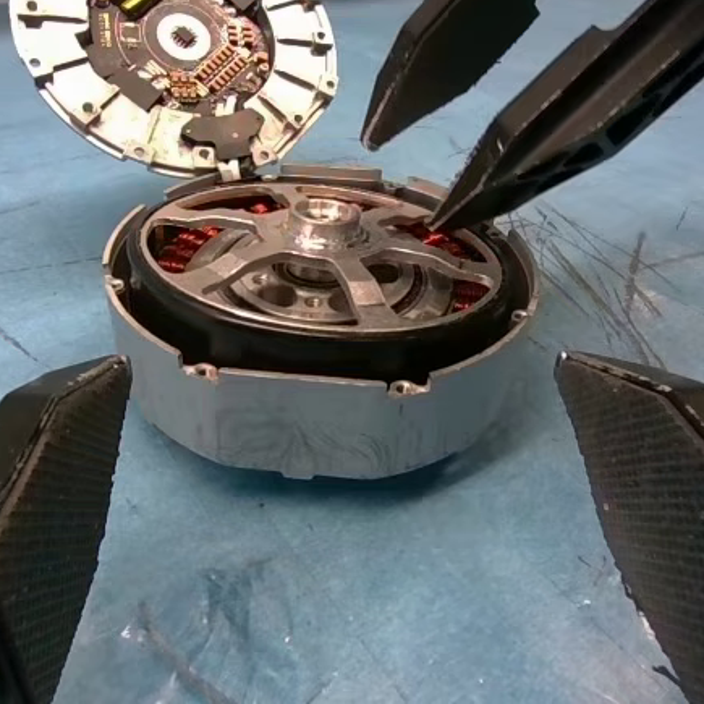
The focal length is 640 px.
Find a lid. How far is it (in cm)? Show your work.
Position in the image: (180, 44)
Edges: (20, 53), (335, 53)
Span in the image = 335 − 20 = 315 px
True span ≈ 8.9 cm
Distance from the camera = focal length × true span ÷ span in the image = 640 × 8.9 ÷ 315 = 18.1 cm
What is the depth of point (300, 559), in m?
0.118
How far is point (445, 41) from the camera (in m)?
0.149
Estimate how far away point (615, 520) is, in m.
0.087
